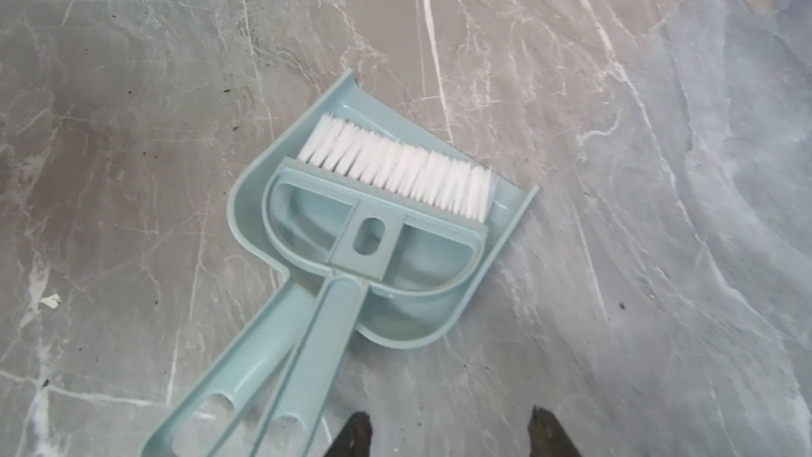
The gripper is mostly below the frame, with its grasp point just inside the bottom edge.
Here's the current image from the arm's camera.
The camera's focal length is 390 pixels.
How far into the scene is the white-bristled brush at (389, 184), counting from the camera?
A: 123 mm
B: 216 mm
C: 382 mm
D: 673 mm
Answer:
B
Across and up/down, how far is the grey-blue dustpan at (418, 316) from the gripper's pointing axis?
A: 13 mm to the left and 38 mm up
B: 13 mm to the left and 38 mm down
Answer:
B
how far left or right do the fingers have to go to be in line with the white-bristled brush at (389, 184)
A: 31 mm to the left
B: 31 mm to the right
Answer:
A
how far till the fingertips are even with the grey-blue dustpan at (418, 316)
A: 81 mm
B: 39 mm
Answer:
A
